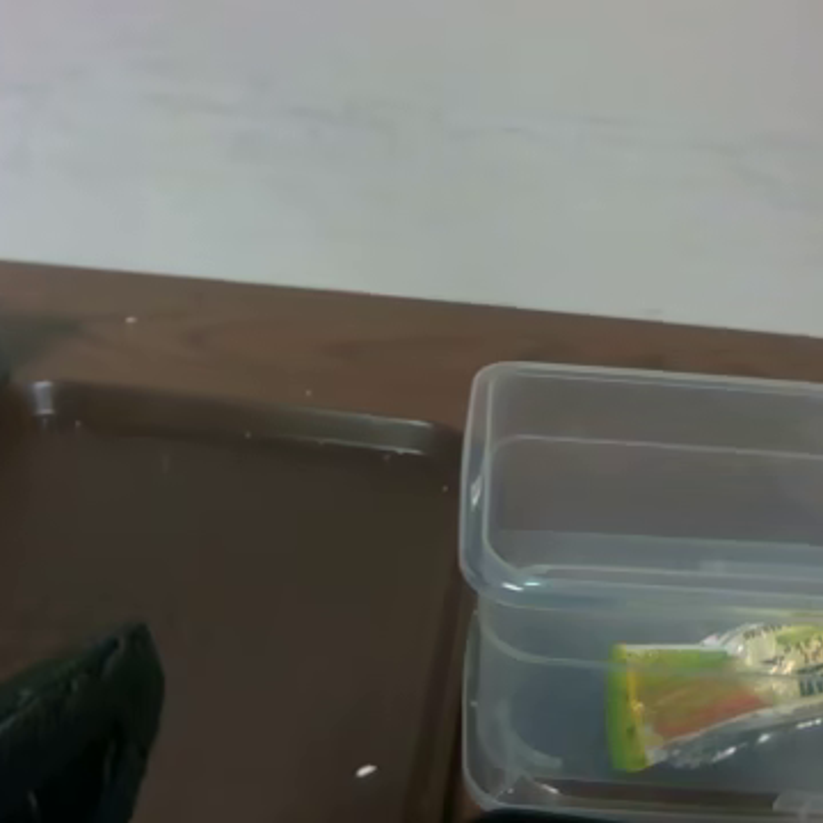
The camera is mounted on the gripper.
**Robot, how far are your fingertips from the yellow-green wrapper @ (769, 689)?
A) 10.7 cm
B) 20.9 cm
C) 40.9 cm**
B) 20.9 cm

